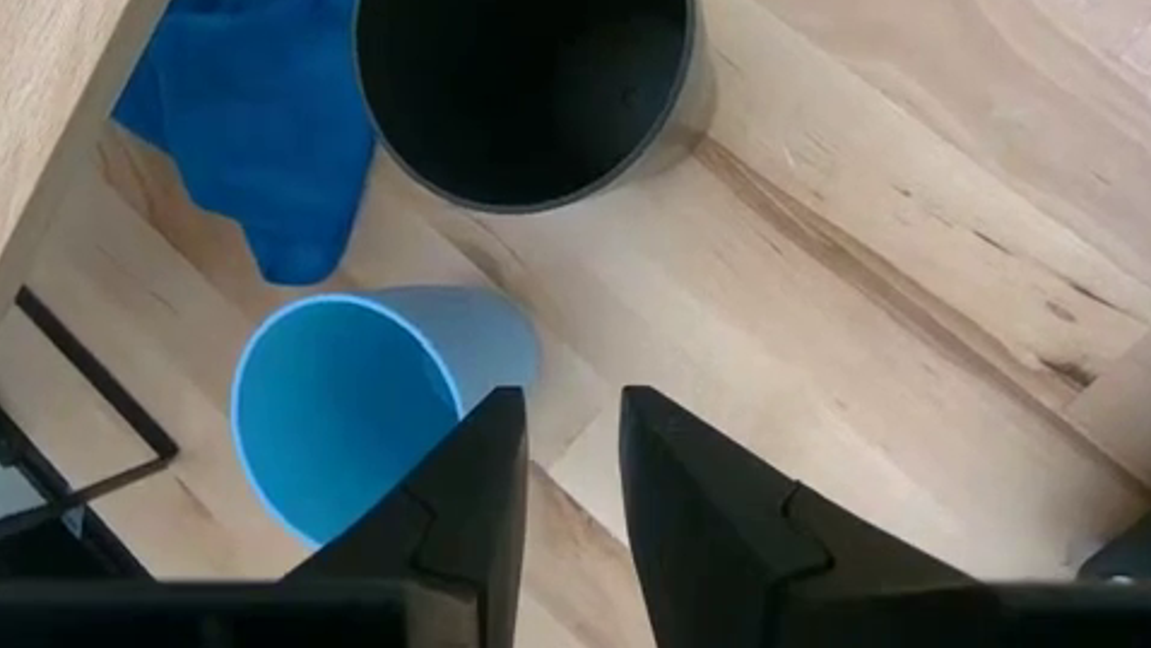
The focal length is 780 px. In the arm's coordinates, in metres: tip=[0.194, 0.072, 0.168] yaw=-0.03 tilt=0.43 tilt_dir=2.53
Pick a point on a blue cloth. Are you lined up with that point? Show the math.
Blue cloth: at (266, 73)
Where the gripper would land: (727, 271)
Offset right in the image ≈ -0.176 m
Offset up in the image ≈ 0.075 m
Image right, in the arm's axes = (cos(yaw), sin(yaw)) = (cos(-0.03), sin(-0.03)) = (1.000, -0.030)
Image up, in the arm's axes = (-sin(yaw), cos(yaw)) = (0.030, 1.000)
Move = offset right · image right + offset up · image up = -0.176 · (1.000, -0.030) + 0.075 · (0.030, 1.000) = (-0.174, 0.080) m
New position = tip + move = (0.194, 0.072) + (-0.174, 0.080) = (0.020, 0.152) m
Distance to move = √((-0.174)² + 0.080²) = 0.192 m
Lined up (within 0.02 m)? 0.192 ≥ 0.02, so no
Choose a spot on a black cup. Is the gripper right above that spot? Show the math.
Black cup: at (521, 22)
Where the gripper would land: (727, 271)
Offset right in the image ≈ -0.055 m
Offset up in the image ≈ 0.079 m
Image right, in the arm's axes = (cos(yaw), sin(yaw)) = (cos(-0.03), sin(-0.03)) = (1.000, -0.030)
Image up, in the arm's axes = (-sin(yaw), cos(yaw)) = (0.030, 1.000)
Move = offset right · image right + offset up · image up = -0.055 · (1.000, -0.030) + 0.079 · (0.030, 1.000) = (-0.053, 0.081) m
New position = tip + move = (0.194, 0.072) + (-0.053, 0.081) = (0.141, 0.153) m
Distance to move = √((-0.053)² + 0.081²) = 0.097 m
Lined up (within 0.02 m)? 0.097 ≥ 0.02, so no
